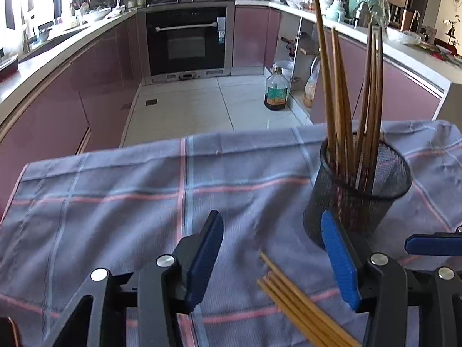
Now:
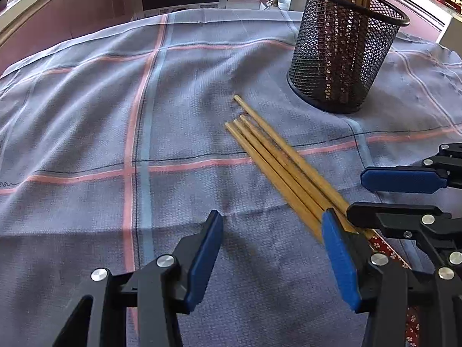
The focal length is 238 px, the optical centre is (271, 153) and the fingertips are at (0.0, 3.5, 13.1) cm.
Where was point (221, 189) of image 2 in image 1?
[259, 334]
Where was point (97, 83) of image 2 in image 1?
[133, 227]
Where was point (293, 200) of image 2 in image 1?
[311, 336]
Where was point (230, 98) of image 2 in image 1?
[257, 254]
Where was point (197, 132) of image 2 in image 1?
[236, 289]
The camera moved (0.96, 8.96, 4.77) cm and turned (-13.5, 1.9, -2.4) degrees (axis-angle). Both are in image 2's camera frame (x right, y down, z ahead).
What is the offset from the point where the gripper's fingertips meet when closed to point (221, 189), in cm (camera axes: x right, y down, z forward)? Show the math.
In image 1: (259, 334)
Lens distortion: too large to triangulate
Depth ≈ 14.2 cm
Right of the camera = (x - centre x) * depth / focal length = (221 - 271) * 14.2 / 238 = -3.0 cm
Down from the camera = (y - centre y) * depth / focal length = (189 - 153) * 14.2 / 238 = 2.1 cm
From the fingertips = (right, down, depth) - fingertips = (-3.0, 2.1, 14.2) - (0.0, 3.5, 13.1) = (-3.0, -1.4, 1.1) cm
Would the fingertips close on that exact spot? maybe
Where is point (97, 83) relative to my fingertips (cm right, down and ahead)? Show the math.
In image 1: (133, 227)
Lens distortion: too large to triangulate
Depth ≈ 17.5 cm
Right of the camera ≈ -16.7 cm
Down from the camera ≈ -6.7 cm
From the fingertips = (right, down, depth) - fingertips = (-16.7, -6.7, 17.5) - (0.0, 3.5, 13.1) = (-16.7, -10.2, 4.4) cm
Would the fingertips close on that exact spot? no
